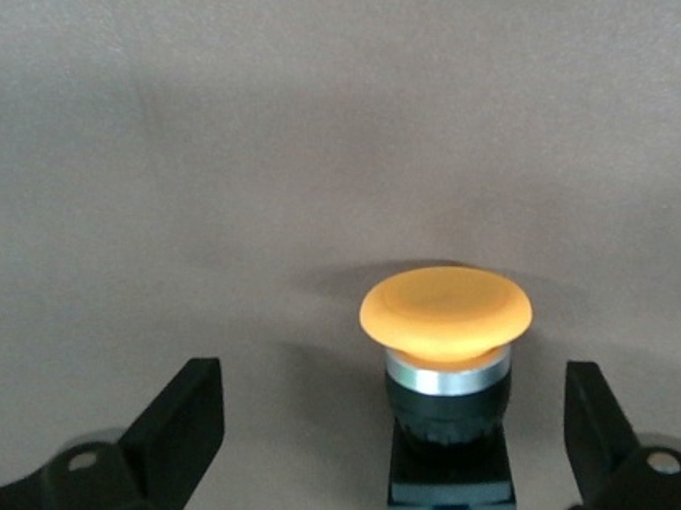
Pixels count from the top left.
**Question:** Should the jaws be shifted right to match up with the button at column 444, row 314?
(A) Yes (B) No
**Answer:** A

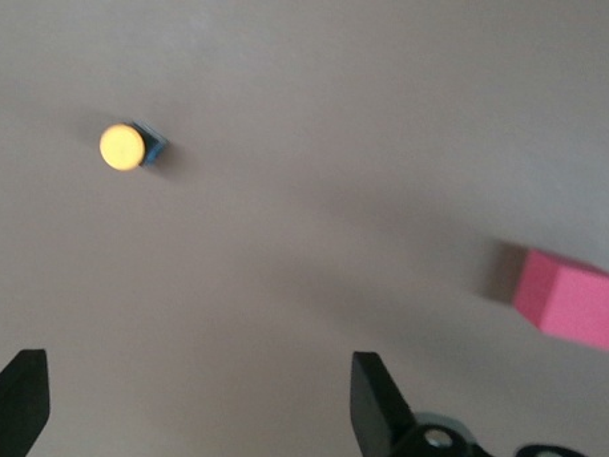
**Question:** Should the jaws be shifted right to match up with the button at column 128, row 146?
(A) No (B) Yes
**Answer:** A

